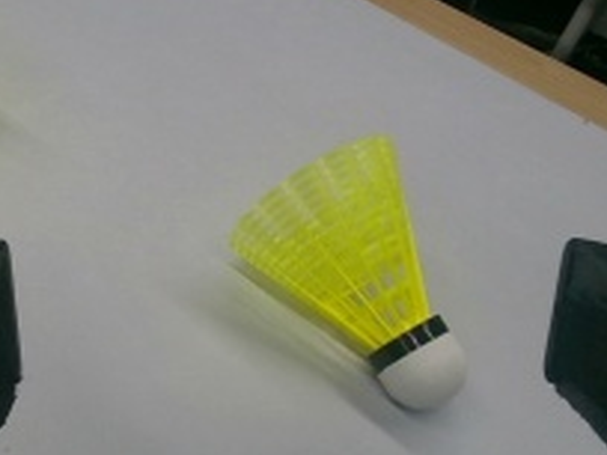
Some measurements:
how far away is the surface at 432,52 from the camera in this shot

The camera is 38.6 cm from the surface at 432,52.

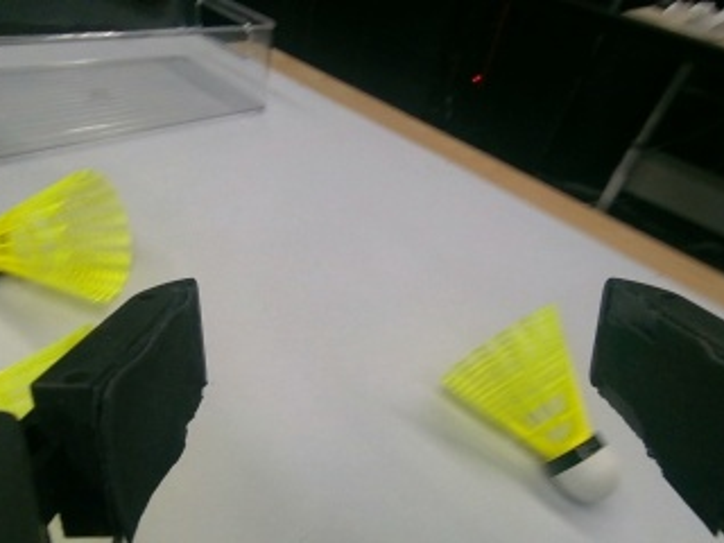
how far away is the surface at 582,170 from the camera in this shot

The camera is 169.0 cm from the surface at 582,170.

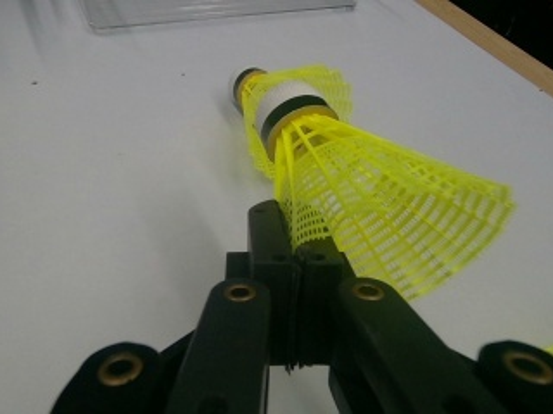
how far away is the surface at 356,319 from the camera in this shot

The camera is 6.4 cm from the surface at 356,319.

